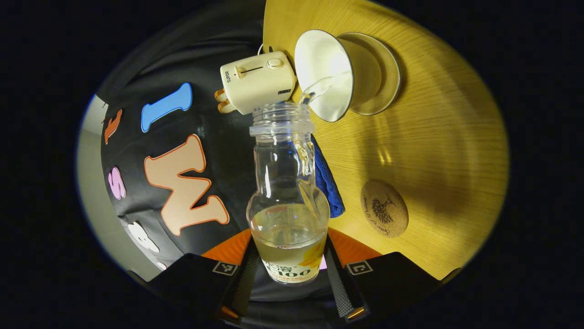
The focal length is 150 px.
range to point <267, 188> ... 8 centimeters
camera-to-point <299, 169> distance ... 8 centimeters
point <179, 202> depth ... 41 centimeters
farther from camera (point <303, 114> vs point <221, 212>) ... point <221, 212>
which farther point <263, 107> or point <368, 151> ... point <368, 151>
